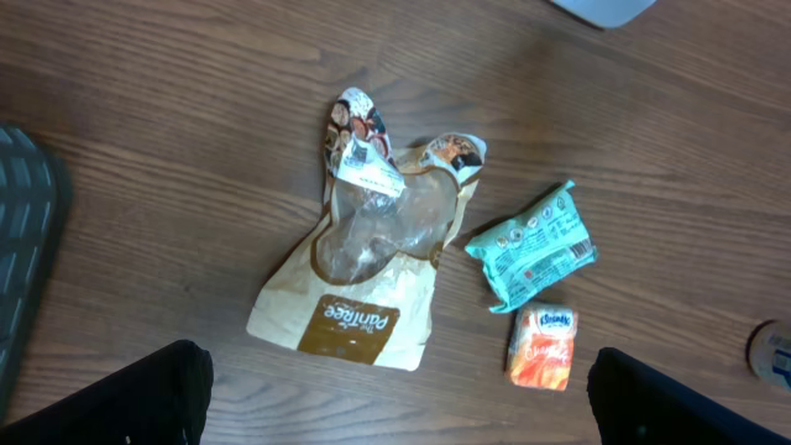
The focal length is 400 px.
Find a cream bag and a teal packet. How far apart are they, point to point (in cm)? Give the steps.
Cream bag: at (341, 308), depth ≈ 31.1 cm
Teal packet: at (537, 246), depth ≈ 35.1 cm
Gap in the image plane ≈ 17.2 cm
Depth gap = 35.1 - 31.1 = 4.0 cm
Distance = √(gap in the image plane² + depth gap²) = √(17.2² + 4.0²) = 17.7 cm
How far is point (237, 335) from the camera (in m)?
0.339
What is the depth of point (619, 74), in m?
0.380
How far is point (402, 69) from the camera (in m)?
0.345
